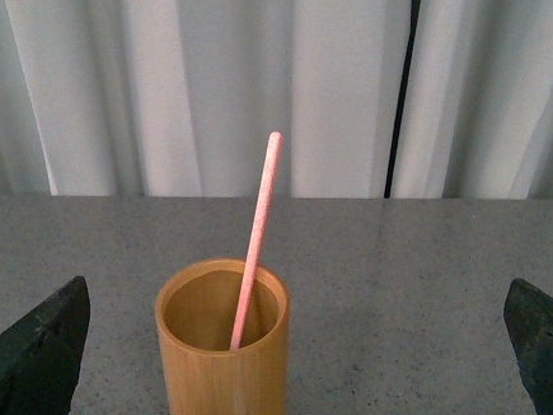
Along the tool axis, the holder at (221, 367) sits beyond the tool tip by 0.113 metres.
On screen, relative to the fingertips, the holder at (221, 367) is lower.
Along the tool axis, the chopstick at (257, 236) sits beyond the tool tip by 0.186 metres.
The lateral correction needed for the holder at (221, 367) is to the left.
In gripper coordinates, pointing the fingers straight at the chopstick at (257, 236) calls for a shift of 0.001 metres to the left and 0.125 metres down.
